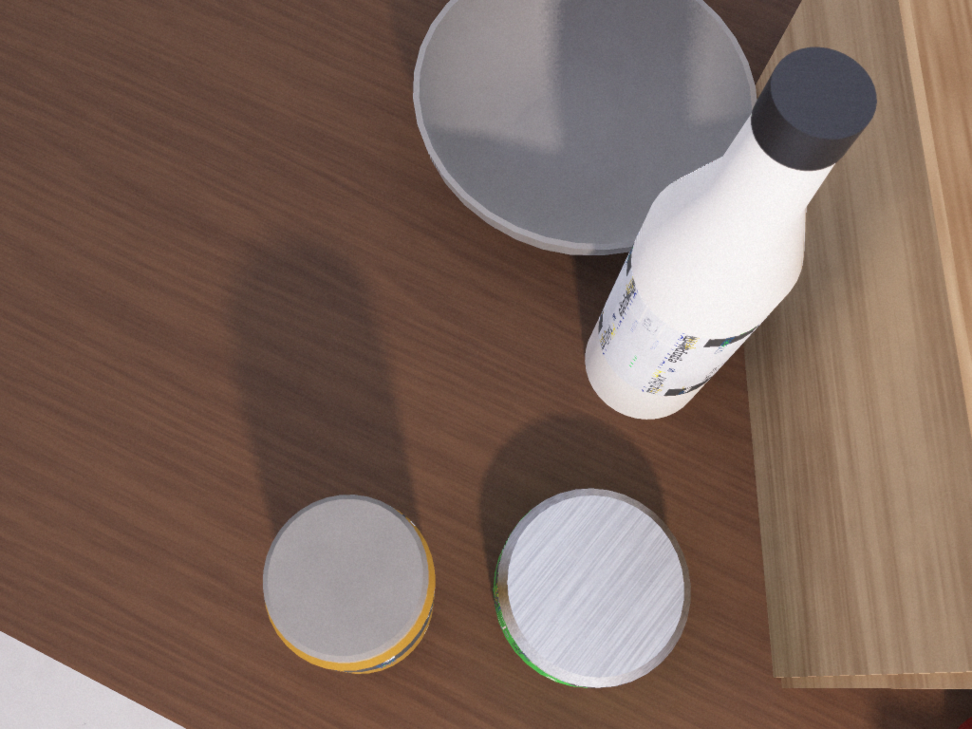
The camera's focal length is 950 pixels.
From where this photo was taken, how far away is the bowl at <576, 111>?
Answer:
522 mm.
Is the bottle at <726, 239> nearer than 150 mm to the camera or not? Write 1 for yes and 0 for no.
Answer:
0
Which one's further back, the jar at <349, 584> or the can at <591, 588>?
Answer:
The can.
How far away does the spot at <398, 673> sit from the point where this was shot?
Answer:
426 mm.
Roughly how far is the bottle at <726, 239> from the bowl at <576, 111> in the actual scene?
Answer:
231 mm.
